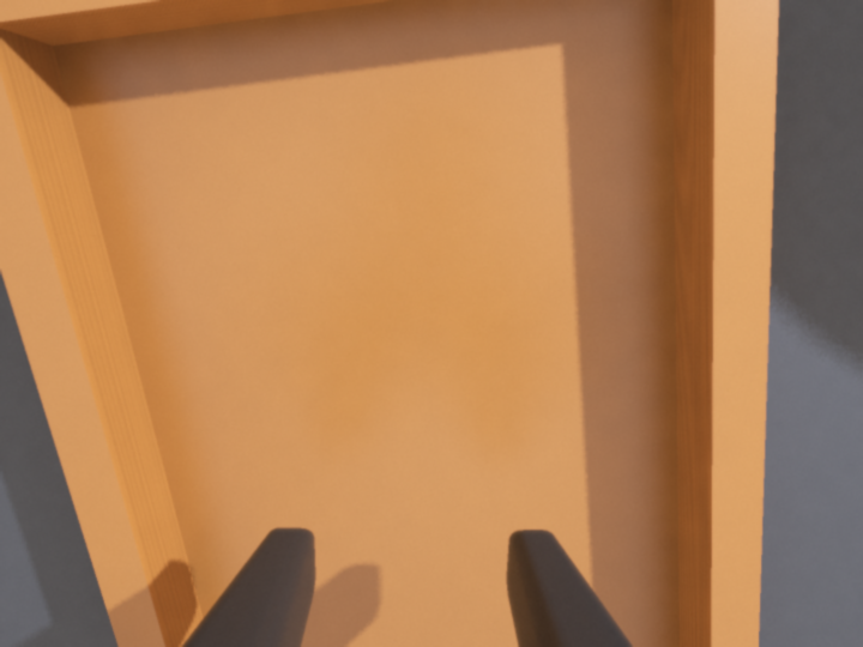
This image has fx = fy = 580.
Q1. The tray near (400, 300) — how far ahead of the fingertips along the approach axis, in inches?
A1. 0.9 inches.

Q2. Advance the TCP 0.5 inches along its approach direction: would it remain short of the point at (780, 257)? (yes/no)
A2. Yes.

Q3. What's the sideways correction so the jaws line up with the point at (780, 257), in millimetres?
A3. Right by 62 millimetres.

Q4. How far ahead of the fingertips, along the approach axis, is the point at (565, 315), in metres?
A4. 0.021 metres.

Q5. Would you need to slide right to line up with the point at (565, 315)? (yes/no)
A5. Yes.

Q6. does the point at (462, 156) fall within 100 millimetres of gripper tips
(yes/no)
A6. Yes.

